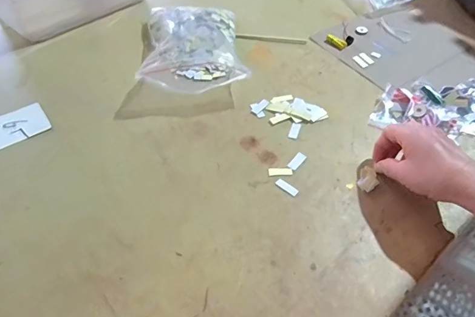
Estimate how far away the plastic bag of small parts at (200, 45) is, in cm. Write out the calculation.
Edge pixels: (136, 73), (250, 73)
Physical size ≈ 17.5 cm
Size in pixels = 250 - 136 = 114 px
Focal length ≈ 380 px
Distance from the camera = focal length * physical size / size in pixels = 380 * 17.5 / 114 = 58.3 cm
